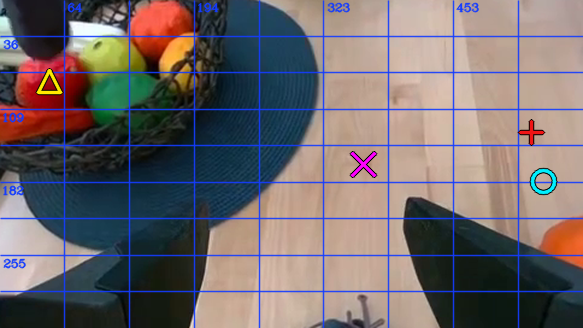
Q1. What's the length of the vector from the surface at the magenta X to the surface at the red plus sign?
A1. 146 mm

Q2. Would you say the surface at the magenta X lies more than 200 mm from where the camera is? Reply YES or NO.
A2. YES

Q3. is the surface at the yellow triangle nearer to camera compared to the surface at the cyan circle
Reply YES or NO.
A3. NO

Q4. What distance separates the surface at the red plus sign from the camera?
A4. 347 mm

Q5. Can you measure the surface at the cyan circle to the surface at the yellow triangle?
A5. 461 mm

